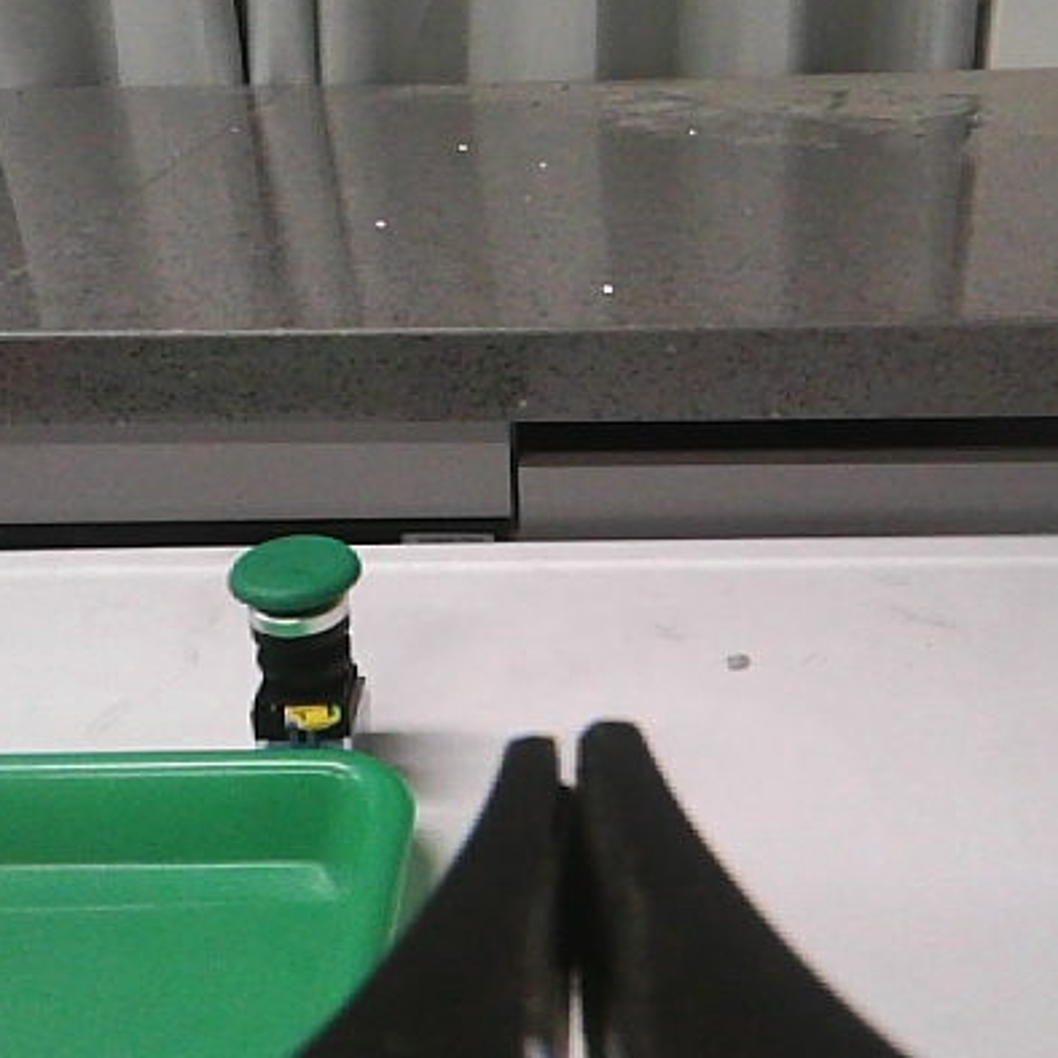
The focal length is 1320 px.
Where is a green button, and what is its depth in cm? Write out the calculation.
Position in the image: (296, 573)
Edges: (229, 574), (358, 574)
Apparent span = 358 - 229 = 129 px
True span ≈ 3.7 cm
Depth = focal length * true span / apparent span = 1320 * 3.7 / 129 = 37.9 cm
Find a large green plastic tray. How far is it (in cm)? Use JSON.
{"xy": [52, 949], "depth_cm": 36.0}
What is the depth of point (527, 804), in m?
0.097
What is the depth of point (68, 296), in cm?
56.6
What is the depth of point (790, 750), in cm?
43.3
